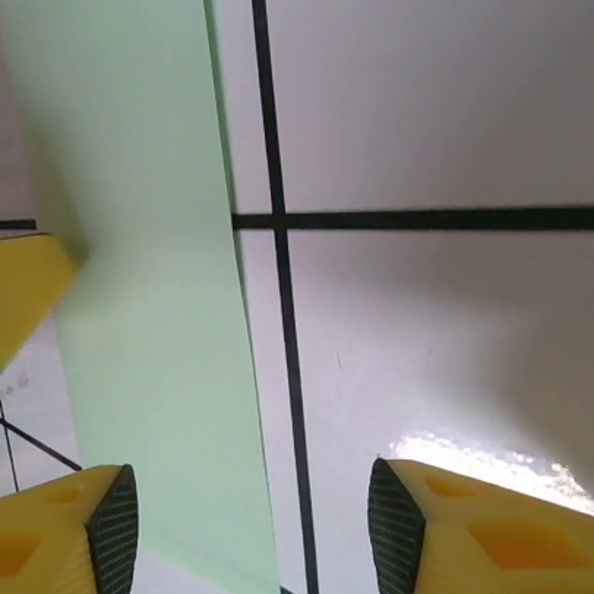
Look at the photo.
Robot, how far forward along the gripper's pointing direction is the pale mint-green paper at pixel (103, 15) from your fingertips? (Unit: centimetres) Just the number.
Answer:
10.8
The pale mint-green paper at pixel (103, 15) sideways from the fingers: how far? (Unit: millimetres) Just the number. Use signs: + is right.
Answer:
-41
